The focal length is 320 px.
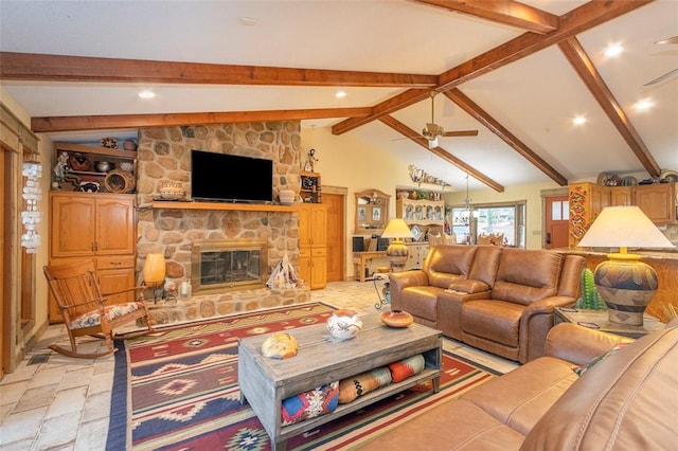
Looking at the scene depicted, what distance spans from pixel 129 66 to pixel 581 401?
3387mm

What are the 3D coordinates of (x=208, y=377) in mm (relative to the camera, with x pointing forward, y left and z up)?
(2668, 1075, -1249)

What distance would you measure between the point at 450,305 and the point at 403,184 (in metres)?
5.36

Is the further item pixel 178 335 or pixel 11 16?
pixel 178 335

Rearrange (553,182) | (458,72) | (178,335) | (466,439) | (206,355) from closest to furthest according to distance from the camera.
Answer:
(466,439) → (206,355) → (178,335) → (458,72) → (553,182)

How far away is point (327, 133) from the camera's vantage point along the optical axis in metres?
7.12

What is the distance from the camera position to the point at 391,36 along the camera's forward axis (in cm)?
306

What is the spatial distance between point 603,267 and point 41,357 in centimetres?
480

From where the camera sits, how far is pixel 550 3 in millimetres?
3070

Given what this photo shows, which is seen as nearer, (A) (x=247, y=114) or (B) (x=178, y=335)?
(B) (x=178, y=335)

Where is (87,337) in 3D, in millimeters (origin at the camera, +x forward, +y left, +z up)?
(3686, 2856, -1269)

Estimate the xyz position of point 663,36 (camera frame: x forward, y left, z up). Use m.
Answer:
(3.39, -3.39, 1.97)

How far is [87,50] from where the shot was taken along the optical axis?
7.75ft

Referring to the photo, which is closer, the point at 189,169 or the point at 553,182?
the point at 189,169

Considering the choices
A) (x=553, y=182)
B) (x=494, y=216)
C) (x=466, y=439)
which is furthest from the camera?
(x=494, y=216)

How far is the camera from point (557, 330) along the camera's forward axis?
79.6 inches

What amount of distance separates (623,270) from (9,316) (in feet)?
15.5

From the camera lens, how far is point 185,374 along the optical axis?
8.95ft

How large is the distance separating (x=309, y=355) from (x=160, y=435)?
1006 mm

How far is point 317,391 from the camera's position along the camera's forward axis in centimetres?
184

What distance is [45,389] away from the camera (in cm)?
248

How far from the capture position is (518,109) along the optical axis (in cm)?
529

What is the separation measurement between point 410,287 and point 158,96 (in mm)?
3560
